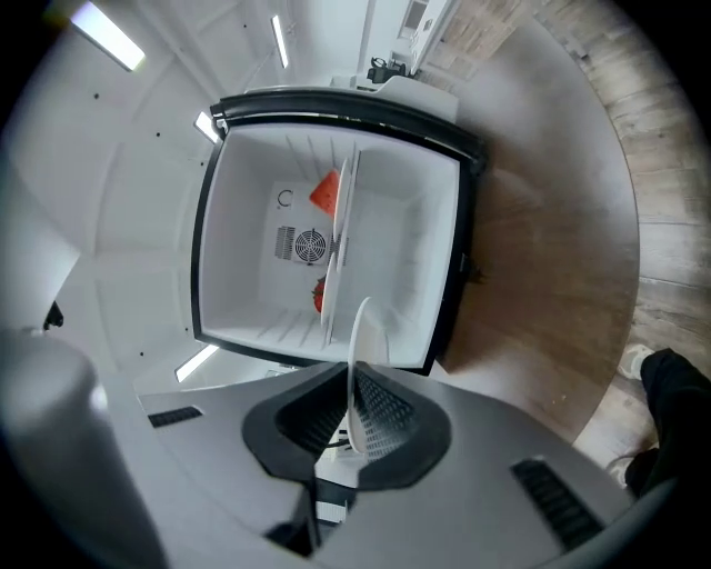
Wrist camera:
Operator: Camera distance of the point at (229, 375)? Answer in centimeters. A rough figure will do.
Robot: 292 centimeters
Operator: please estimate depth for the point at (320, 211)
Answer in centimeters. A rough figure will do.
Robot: 43 centimeters
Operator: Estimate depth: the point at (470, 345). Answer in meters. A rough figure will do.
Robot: 0.23 meters
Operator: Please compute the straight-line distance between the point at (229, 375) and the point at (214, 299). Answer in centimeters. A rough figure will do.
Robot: 418 centimeters
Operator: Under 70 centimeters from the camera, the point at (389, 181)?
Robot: Yep
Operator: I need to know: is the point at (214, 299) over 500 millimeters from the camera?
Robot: Nope
